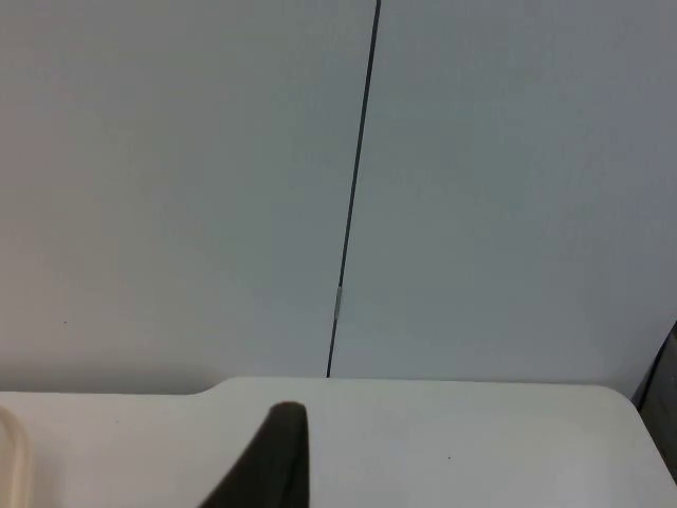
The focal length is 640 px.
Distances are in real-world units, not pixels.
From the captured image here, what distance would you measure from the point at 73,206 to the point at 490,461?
49.9cm

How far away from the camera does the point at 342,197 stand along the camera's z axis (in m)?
0.616

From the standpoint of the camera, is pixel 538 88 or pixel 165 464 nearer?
pixel 538 88

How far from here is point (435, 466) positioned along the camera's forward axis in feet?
2.260

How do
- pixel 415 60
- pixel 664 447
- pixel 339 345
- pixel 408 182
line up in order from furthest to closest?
1. pixel 664 447
2. pixel 339 345
3. pixel 408 182
4. pixel 415 60

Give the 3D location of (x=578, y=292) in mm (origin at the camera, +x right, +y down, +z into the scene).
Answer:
(265, 22, 714)

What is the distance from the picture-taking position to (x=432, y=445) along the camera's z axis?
0.712 meters

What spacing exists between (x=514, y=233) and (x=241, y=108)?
298 mm

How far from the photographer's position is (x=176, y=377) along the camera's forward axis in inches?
29.76

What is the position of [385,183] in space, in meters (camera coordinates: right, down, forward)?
(0.046, -0.084, 0.609)

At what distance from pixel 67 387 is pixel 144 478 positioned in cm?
17.8

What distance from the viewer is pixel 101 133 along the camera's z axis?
56.3 cm

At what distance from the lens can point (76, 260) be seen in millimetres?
644

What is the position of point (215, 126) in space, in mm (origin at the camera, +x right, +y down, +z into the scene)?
(-106, -128, 564)

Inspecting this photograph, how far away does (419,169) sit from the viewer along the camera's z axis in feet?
1.977

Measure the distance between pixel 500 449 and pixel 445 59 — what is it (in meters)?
0.423

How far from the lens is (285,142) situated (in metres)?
0.577

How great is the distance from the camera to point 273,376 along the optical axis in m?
0.766

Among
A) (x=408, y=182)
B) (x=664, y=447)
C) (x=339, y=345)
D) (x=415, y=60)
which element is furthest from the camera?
(x=664, y=447)

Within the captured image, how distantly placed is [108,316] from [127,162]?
0.629 ft

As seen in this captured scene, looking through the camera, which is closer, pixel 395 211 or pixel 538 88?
pixel 538 88

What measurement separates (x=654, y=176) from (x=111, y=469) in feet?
1.983

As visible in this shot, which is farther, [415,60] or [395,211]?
[395,211]
